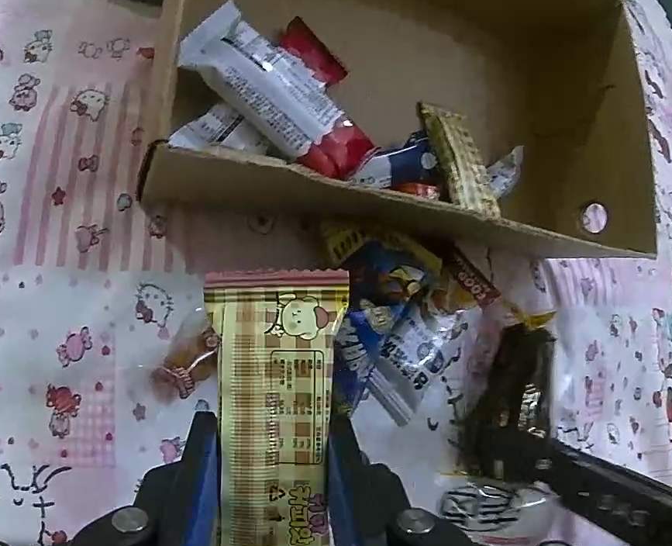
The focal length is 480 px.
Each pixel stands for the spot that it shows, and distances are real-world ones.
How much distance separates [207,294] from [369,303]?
4.23 inches

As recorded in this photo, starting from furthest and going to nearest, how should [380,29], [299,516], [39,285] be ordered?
[380,29] > [39,285] > [299,516]

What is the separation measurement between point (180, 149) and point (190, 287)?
9.3cm

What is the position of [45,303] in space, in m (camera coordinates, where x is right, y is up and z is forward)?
(-0.119, -0.011, 0.171)

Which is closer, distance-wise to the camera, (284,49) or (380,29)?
(284,49)

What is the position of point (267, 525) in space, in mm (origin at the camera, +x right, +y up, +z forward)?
(-14, -58, 98)

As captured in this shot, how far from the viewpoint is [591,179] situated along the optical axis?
0.291 m

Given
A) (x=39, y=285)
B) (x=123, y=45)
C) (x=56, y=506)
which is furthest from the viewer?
(x=123, y=45)

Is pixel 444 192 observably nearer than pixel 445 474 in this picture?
No

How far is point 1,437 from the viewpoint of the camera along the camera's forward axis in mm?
146

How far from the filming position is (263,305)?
114mm

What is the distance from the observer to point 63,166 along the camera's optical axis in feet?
0.618

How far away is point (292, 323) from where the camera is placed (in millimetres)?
113

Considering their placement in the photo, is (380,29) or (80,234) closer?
(80,234)

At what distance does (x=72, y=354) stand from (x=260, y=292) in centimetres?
10.7

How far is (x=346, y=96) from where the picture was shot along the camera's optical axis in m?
0.257

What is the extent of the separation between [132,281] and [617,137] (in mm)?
302

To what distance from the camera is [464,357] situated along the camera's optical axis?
0.265 metres

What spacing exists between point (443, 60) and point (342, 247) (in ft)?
0.534

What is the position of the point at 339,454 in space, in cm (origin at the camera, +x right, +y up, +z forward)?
(0.2, -3.9, 9.8)

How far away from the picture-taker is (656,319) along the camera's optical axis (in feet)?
1.177

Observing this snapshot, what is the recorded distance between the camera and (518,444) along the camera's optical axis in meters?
0.215

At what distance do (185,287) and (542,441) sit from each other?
183 mm
